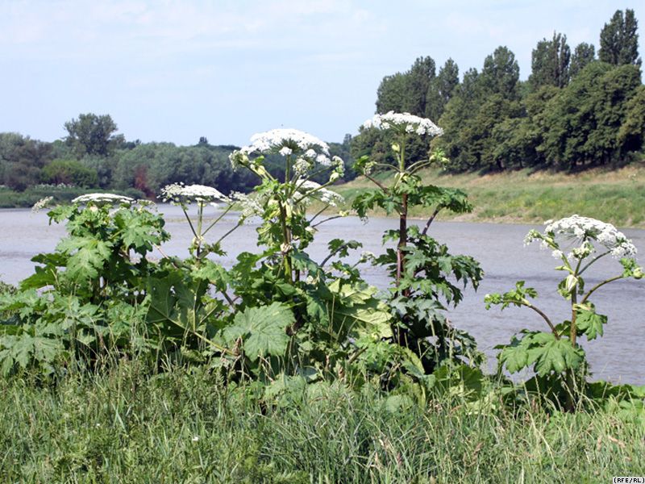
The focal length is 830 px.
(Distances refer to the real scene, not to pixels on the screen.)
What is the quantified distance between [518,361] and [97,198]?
10.0 ft

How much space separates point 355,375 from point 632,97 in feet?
201

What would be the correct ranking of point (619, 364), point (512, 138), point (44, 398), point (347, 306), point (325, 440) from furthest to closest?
1. point (512, 138)
2. point (619, 364)
3. point (347, 306)
4. point (44, 398)
5. point (325, 440)

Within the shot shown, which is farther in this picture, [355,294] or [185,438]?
[355,294]

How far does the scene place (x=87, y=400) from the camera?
408 centimetres

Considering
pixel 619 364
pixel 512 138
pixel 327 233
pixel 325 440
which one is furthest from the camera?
pixel 512 138

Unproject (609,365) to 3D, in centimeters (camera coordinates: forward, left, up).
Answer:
(830, -286, -123)

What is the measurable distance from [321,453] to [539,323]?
7543 mm

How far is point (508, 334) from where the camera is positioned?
980cm

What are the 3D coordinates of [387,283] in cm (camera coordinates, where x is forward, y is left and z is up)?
(1430, -112, -71)

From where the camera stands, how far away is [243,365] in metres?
4.73

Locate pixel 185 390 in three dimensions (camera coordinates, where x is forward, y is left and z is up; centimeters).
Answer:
(403, 67, -72)

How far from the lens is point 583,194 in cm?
4612

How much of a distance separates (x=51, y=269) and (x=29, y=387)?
1101mm

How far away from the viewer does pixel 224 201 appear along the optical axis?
19.1 feet

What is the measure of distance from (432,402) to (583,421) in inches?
37.0

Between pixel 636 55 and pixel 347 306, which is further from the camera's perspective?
pixel 636 55

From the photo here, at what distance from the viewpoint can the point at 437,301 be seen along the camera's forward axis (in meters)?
5.25

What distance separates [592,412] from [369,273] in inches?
448

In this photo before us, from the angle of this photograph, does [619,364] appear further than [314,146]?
Yes

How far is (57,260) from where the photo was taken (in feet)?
17.3

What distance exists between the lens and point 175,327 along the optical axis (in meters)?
5.02

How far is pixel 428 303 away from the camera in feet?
16.9
